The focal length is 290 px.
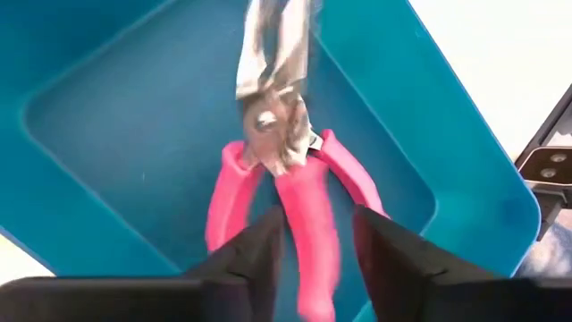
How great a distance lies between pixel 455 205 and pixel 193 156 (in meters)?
0.192

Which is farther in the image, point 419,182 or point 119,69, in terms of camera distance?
point 419,182

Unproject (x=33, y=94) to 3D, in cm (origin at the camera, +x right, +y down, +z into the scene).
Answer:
(-12.8, -3.5, 14.4)

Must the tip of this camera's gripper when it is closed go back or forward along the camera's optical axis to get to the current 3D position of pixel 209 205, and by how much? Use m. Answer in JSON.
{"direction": "forward", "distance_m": 0.064}

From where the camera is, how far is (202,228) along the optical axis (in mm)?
173

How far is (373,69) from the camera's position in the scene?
0.614 feet

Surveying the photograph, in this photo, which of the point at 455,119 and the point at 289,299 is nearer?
the point at 455,119

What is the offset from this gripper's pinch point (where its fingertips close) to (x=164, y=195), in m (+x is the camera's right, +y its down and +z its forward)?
(-0.082, -0.001, 0.056)

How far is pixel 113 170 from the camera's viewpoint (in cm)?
15.7

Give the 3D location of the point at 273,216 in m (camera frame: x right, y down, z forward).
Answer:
(-0.005, 0.017, 0.095)

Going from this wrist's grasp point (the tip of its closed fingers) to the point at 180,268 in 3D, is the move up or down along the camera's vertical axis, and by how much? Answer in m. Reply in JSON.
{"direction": "down", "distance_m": 0.042}

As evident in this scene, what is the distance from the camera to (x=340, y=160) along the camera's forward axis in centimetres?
18.4

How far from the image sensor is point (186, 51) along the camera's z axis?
0.170m

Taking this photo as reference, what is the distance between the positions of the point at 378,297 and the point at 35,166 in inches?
6.24

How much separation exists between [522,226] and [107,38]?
10.56 inches

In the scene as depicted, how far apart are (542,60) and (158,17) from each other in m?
0.339

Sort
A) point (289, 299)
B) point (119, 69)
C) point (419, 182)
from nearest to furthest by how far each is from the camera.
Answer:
point (119, 69) < point (289, 299) < point (419, 182)

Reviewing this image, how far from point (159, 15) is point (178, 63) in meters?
0.028

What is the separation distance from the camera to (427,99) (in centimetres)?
17.5

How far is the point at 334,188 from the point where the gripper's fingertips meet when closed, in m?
0.094

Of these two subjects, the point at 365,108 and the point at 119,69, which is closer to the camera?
the point at 119,69

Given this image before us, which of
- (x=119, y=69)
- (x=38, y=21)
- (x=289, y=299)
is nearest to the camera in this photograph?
(x=38, y=21)

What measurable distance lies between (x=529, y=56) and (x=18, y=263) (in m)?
0.413

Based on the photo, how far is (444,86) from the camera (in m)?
0.160

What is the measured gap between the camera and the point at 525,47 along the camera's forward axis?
0.268 meters

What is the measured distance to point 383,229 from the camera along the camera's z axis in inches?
3.23

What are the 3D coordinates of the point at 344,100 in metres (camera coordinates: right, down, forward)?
(0.039, -0.045, 0.204)
